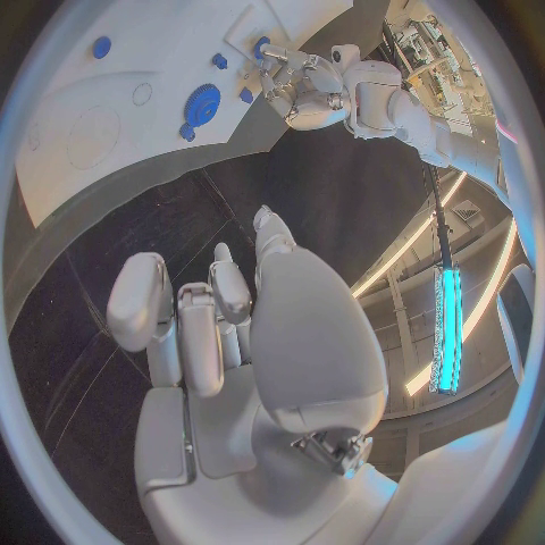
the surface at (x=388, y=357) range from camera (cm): 202
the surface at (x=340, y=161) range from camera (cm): 79
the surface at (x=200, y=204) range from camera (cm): 79
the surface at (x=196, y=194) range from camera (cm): 78
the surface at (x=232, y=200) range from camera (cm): 89
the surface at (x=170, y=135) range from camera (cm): 17
